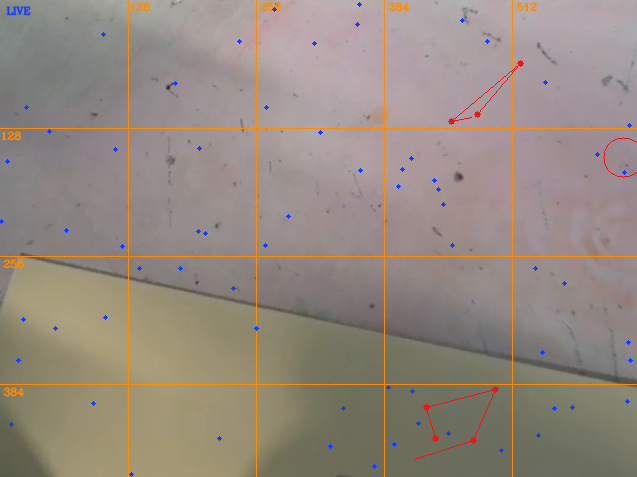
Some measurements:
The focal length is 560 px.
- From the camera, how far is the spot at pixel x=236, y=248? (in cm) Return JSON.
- {"estimate_cm": 17.6}
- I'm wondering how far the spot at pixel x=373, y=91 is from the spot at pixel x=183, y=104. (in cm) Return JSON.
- {"estimate_cm": 6.7}
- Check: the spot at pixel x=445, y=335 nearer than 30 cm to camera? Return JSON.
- {"estimate": true}
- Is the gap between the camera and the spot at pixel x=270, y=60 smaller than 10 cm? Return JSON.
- {"estimate": false}
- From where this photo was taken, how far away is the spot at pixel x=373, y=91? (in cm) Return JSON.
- {"estimate_cm": 20.0}
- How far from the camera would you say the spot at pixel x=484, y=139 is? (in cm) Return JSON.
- {"estimate_cm": 20.0}
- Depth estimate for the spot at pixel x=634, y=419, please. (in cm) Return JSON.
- {"estimate_cm": 18.0}
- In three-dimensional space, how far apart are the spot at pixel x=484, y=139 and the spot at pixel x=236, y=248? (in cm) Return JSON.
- {"estimate_cm": 9.2}
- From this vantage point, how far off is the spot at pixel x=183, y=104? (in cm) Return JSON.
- {"estimate_cm": 18.8}
